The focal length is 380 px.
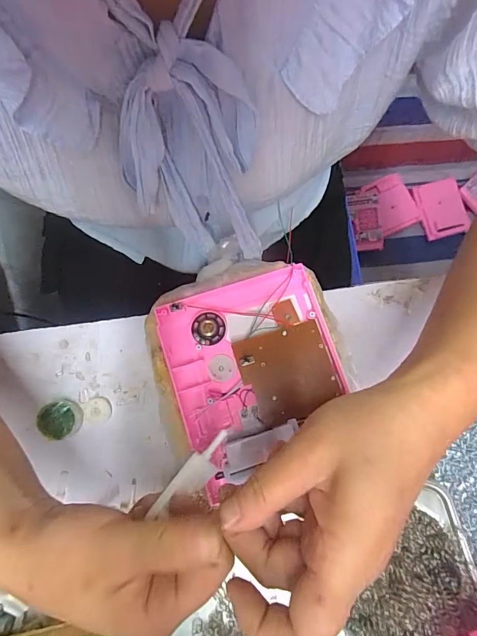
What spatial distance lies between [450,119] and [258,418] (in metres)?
0.246

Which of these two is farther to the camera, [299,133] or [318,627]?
[299,133]

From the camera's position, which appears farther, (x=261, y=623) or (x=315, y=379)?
(x=315, y=379)

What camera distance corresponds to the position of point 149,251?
0.385 meters

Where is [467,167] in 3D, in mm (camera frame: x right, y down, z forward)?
(666, -435, 1112)

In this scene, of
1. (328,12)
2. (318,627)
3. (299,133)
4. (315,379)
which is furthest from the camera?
(315,379)

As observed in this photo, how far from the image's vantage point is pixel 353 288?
367 millimetres

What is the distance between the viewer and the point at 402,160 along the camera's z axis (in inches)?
43.97

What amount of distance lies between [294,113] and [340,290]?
0.557 ft

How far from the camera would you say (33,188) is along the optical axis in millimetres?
266

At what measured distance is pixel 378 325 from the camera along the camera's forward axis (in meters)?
0.357

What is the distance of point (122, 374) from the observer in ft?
1.137

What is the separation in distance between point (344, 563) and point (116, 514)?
0.110m

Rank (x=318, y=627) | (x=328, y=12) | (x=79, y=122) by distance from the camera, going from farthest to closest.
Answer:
1. (x=79, y=122)
2. (x=328, y=12)
3. (x=318, y=627)

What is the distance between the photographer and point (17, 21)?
181 millimetres

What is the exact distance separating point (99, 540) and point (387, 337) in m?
0.285

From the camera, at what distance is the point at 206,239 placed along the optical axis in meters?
0.333

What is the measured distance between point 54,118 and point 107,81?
41mm

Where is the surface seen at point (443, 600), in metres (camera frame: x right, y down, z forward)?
(0.141, 0.194, 0.252)

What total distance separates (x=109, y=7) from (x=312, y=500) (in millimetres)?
241

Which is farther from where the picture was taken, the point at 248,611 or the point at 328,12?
the point at 328,12

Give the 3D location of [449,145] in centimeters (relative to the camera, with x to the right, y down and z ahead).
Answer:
(57.0, -46.6, 104.0)

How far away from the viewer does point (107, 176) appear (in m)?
0.265
